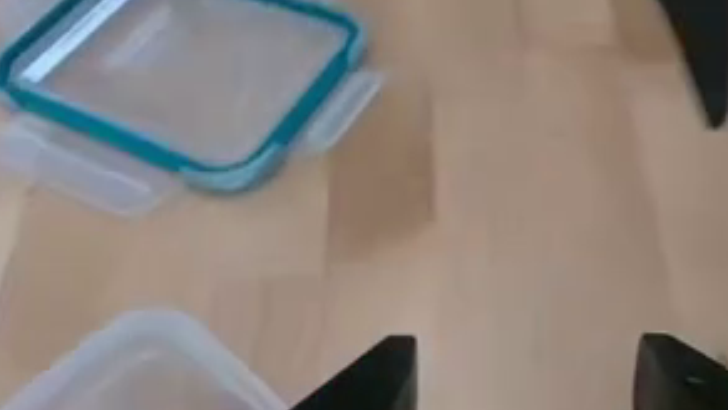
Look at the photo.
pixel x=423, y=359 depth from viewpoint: 30.9 centimetres.
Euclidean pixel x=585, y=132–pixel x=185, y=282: 18.8 centimetres.
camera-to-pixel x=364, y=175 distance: 36.6 centimetres.
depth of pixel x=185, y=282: 34.7 centimetres.
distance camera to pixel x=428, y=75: 39.8 centimetres.
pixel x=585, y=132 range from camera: 36.2 centimetres.
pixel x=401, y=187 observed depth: 35.9 centimetres.
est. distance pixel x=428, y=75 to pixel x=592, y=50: 8.2 centimetres.
